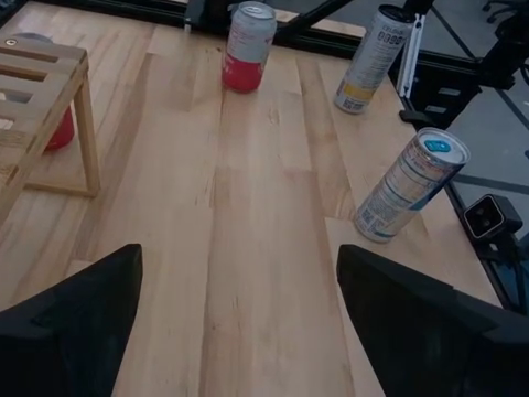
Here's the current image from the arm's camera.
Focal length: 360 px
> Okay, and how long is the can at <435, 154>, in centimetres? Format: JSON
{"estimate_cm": 14.1}
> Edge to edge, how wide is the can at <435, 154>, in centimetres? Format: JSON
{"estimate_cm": 5.2}
